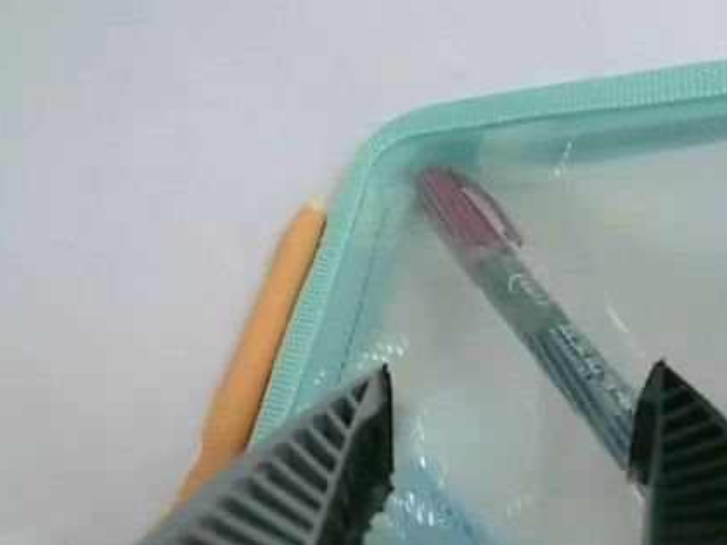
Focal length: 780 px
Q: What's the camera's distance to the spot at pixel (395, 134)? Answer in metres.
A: ~0.201m
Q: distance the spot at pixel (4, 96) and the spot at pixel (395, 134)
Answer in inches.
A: ~5.1in
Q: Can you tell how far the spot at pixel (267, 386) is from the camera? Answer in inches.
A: ~7.5in
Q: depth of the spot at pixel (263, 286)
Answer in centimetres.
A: ~20.6cm
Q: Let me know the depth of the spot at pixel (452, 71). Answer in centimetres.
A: ~21.3cm
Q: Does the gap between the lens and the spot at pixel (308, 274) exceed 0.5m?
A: no
